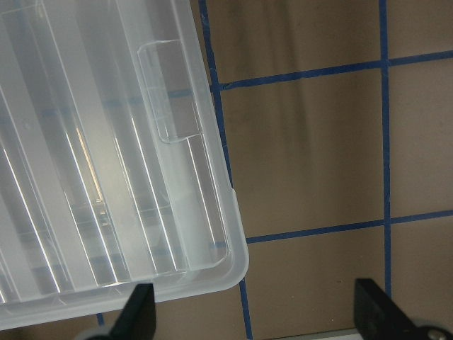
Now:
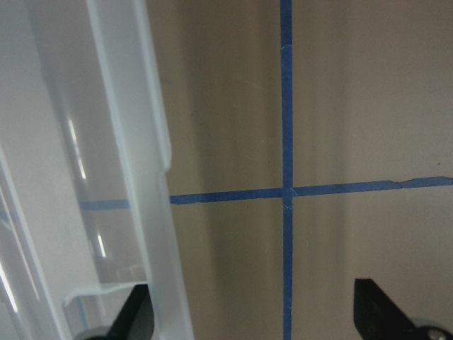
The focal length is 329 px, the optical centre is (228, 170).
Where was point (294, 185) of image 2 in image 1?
[388, 58]
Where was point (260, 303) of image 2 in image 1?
[365, 159]
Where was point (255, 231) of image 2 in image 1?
[361, 97]
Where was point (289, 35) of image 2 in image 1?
out of view
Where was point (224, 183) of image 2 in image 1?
[339, 59]
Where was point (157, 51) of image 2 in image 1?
out of view
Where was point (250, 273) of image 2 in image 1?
[357, 133]
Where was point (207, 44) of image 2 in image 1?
out of view
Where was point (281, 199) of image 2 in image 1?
[380, 69]
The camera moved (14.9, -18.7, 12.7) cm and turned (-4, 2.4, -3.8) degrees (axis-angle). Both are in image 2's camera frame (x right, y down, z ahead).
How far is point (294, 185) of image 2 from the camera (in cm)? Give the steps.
Match in image 1: (388, 58)
Lens distortion: small
With the camera's turn undone = (388, 58) rotated by (4, -2.4, 3.8) degrees = (383, 45)
Shift in y = 45 - 185 = -140 px
Pixels from centre = 45 - 170 = -125 px
Depth = (focal length * move down - pixels from centre * move ahead) / shift = (329 * (-18.7) - (-125) * 12.7) / (-140) = (-6152.3 - (-1587.5)) / (-140) = -4564.8 / (-140) = 32.6 cm
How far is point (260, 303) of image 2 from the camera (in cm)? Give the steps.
Match in image 1: (365, 159)
Lens distortion: small
With the camera's turn undone = (365, 159) rotated by (4, -2.4, 3.8) degrees = (351, 145)
Shift in y = 145 - 303 = -158 px
Pixels from centre = 145 - 170 = -25 px
Depth = (focal length * move down - pixels from centre * move ahead) / shift = (329 * (-18.7) - (-25) * 12.7) / (-158) = (-6152.3 - (-317.5)) / (-158) = -5834.8 / (-158) = 36.9 cm
